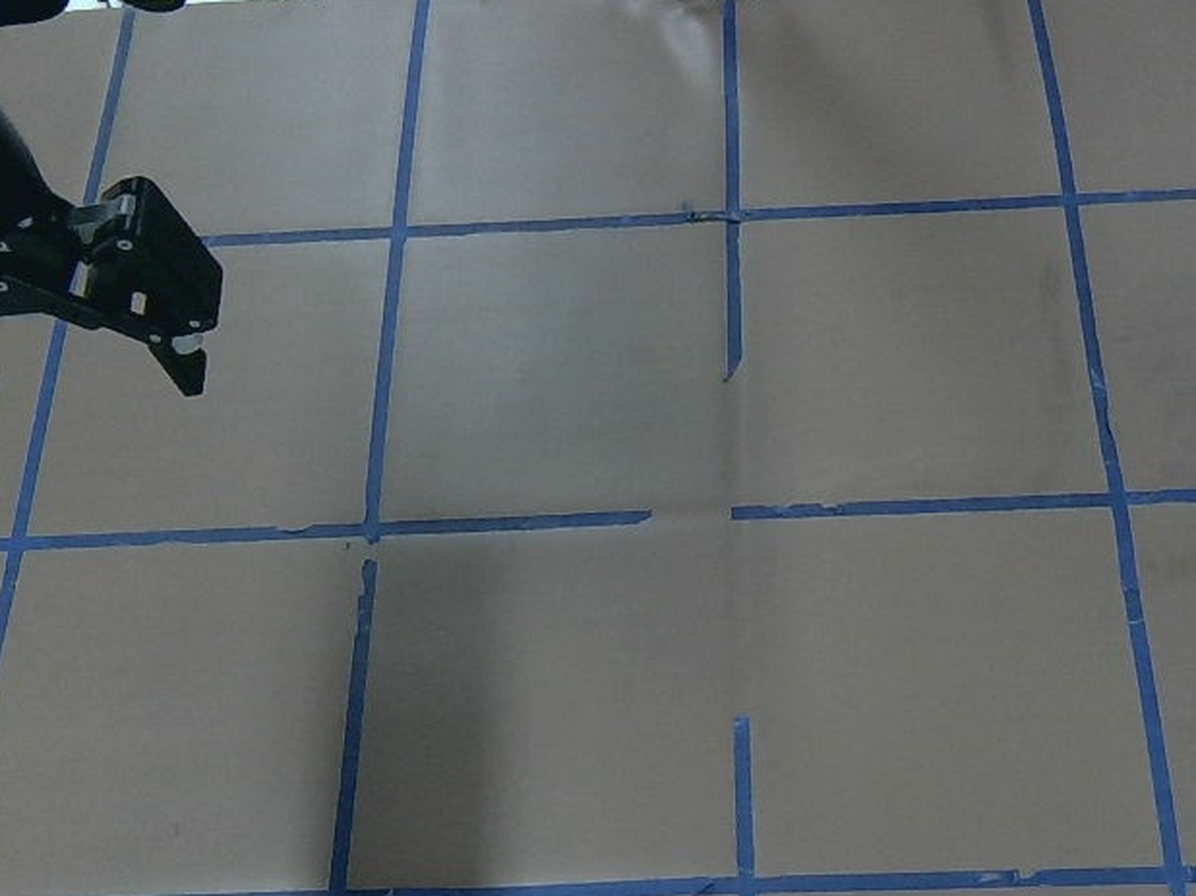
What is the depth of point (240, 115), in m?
1.045
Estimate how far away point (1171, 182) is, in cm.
97.2
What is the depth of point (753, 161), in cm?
99.9
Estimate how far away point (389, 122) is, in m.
1.038
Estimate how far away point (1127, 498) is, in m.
0.875
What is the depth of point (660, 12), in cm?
106.1
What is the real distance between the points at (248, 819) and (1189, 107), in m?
0.819
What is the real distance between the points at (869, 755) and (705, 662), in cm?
11.6
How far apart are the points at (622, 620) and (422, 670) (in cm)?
12.9
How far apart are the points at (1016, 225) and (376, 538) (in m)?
0.498
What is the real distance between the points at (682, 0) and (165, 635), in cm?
61.4
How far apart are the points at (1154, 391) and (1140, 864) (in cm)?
31.5
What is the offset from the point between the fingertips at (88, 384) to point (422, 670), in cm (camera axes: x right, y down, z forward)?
7.9, 14.8, 28.9
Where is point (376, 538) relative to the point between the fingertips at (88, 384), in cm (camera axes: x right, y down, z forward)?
3.9, 6.6, 33.1
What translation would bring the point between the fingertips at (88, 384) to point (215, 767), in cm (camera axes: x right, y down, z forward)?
-4.4, 20.6, 26.7
